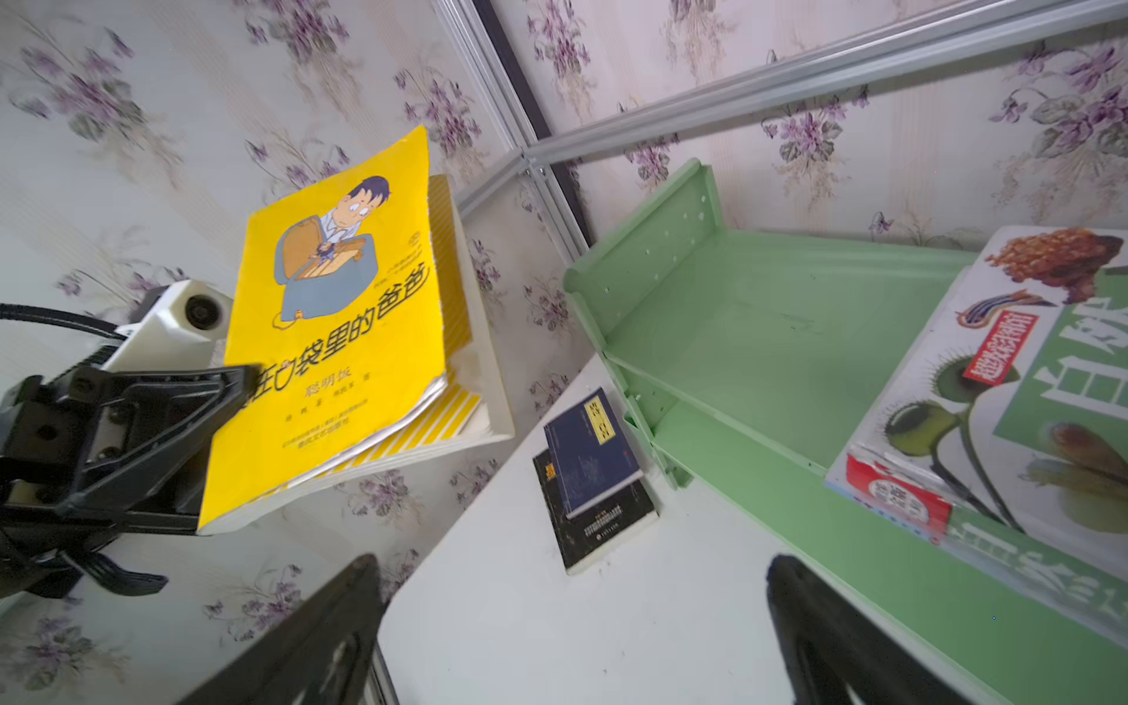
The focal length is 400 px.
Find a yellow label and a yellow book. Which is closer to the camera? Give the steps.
Yellow label: pixel (597, 415), depth ≈ 70.3 cm
Yellow book: pixel (338, 306), depth ≈ 20.7 cm
Depths: 20.7 < 70.3
Answer: yellow book
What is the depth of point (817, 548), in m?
0.331
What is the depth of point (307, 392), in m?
0.184
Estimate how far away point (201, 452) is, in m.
0.204
